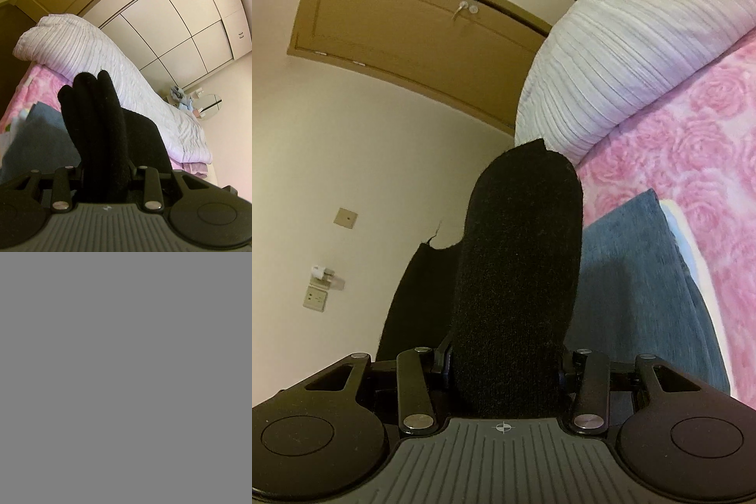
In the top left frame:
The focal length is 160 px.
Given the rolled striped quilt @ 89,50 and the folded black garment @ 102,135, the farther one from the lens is the rolled striped quilt.
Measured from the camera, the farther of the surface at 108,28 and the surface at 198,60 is the surface at 198,60.
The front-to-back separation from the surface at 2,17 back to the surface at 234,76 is 1.35 m.
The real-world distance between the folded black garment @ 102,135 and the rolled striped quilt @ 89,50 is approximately 0.64 m.
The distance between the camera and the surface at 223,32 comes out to 1.74 m.
